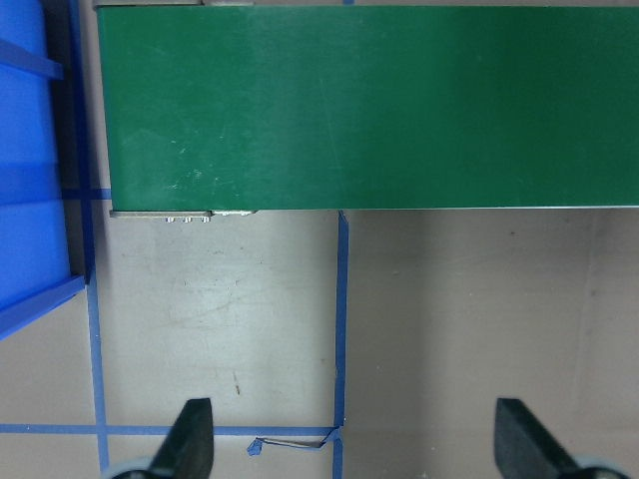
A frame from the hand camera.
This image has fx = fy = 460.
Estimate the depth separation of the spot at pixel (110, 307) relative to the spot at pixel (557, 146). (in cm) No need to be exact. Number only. 9
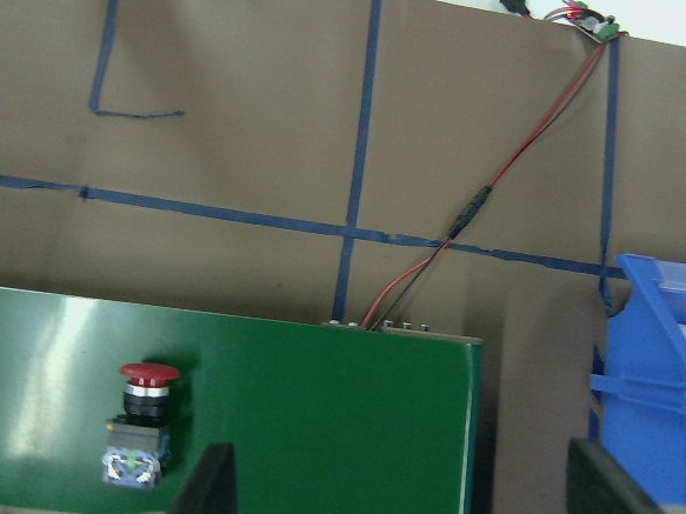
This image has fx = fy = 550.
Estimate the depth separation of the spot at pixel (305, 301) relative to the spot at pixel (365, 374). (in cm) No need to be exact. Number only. 7
